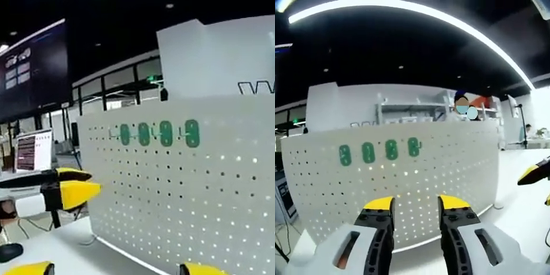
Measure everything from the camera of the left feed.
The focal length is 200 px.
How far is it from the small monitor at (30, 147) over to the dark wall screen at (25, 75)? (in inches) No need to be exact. Approx. 14 inches
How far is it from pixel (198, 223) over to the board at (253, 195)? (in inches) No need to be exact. Approx. 5 inches
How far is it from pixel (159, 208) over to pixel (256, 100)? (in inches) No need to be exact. Approx. 10 inches
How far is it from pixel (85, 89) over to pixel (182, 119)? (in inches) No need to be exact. Approx. 202 inches
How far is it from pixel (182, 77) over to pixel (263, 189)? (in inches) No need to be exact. Approx. 113 inches
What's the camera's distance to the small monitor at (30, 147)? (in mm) Approx. 844 millimetres
